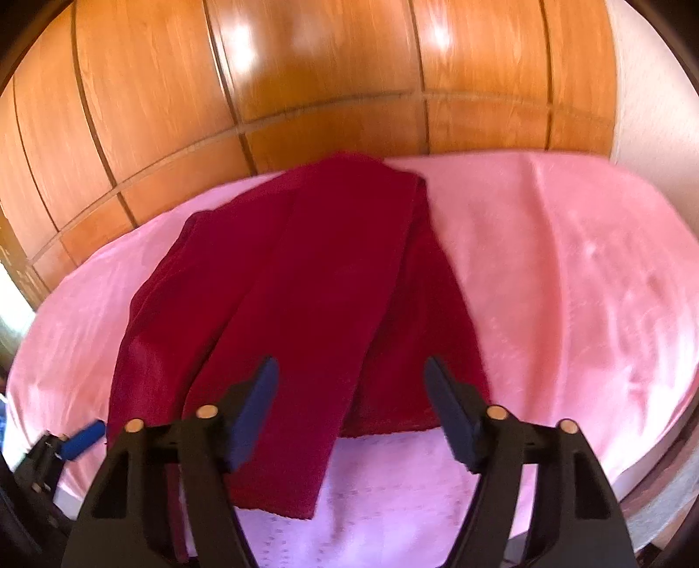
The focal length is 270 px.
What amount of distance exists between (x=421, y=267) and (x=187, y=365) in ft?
0.723

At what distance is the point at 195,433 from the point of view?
59mm

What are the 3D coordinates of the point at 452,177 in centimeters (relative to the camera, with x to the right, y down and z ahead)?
(17.6, -19.1, 40.4)

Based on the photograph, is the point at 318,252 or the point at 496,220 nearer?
the point at 318,252

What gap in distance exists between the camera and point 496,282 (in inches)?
9.35

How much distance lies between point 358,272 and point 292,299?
6.2 centimetres

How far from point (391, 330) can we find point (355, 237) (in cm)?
10.3

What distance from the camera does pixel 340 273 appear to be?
228 millimetres

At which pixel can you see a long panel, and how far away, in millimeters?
[315, 306], 203 millimeters

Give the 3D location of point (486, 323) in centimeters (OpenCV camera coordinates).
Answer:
(12.3, 3.0, 21.7)

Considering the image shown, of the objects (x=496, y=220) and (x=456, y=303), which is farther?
(x=496, y=220)

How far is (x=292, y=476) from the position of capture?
4.81 inches

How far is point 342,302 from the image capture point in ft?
0.679

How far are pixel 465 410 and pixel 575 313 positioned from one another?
234mm

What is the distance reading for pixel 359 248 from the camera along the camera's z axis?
25.3cm

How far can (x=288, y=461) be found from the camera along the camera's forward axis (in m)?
0.127

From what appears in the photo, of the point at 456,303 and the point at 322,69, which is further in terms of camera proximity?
the point at 322,69

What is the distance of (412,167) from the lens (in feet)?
1.478
